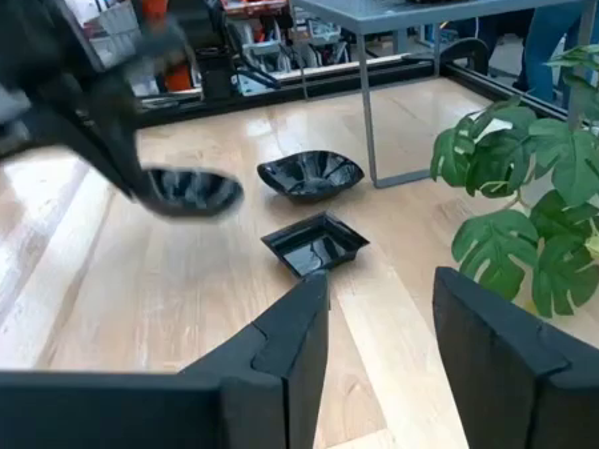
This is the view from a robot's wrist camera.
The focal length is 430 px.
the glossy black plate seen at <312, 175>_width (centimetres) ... 8.4
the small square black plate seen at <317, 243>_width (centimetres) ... 6.0
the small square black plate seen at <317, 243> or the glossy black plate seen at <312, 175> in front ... small square black plate
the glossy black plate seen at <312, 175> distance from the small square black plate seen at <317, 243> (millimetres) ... 102
